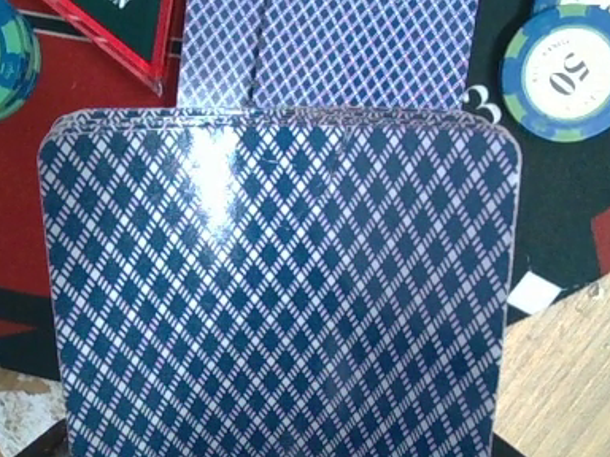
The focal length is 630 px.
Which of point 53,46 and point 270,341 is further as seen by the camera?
point 53,46

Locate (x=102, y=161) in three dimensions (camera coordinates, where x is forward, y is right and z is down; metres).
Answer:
(0.064, -0.021, -0.007)

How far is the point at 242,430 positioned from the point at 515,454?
0.03m

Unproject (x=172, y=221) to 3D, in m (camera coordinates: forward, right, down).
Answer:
(0.066, -0.014, -0.001)

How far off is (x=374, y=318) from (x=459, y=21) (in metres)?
0.14

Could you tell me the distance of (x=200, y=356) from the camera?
0.07m

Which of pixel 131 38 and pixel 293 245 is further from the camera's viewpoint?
pixel 131 38

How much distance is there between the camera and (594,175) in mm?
195

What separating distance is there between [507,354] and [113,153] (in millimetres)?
165

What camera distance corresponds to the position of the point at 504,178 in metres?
0.07

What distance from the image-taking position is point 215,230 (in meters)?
0.07

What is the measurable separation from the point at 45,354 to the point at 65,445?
121mm

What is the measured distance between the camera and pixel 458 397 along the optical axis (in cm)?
7.3

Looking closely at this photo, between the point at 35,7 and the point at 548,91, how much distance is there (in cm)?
15.8

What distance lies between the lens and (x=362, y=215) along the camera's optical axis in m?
0.07

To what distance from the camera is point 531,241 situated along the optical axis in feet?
0.64

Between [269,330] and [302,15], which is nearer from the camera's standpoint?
[269,330]

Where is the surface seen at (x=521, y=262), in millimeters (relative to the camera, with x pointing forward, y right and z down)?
(195, 66, 11)

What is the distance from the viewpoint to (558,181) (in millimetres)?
195

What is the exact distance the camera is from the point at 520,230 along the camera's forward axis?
195mm

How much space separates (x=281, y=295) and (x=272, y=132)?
0.059 feet
